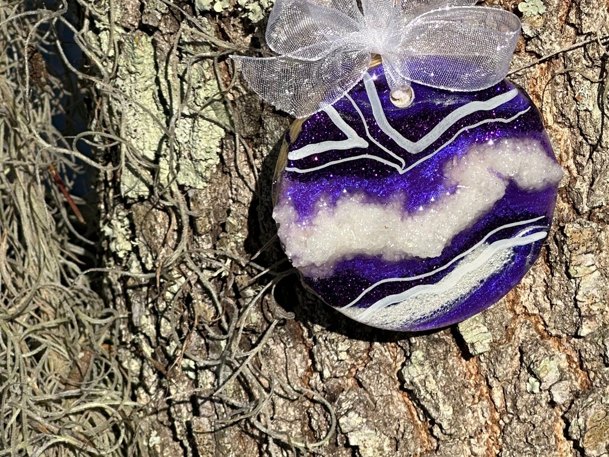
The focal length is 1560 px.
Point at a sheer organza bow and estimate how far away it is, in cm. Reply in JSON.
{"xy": [324, 3], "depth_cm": 43.1}
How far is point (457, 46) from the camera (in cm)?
43.3
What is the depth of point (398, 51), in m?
0.438
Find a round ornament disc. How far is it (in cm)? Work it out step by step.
Pixel: (417, 201)
Edge pixels: (280, 233), (561, 168)
Apparent size = sqrt((561 - 280)^2 + (233 - 168)^2) = 288 px
Physical size: about 8.0 cm
Distance from the camera = focal length * physical size / apparent size = 1560 * 8.0 / 288 = 43.3 cm
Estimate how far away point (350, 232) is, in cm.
43.2
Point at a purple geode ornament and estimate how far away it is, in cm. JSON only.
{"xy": [410, 120], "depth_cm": 43.5}
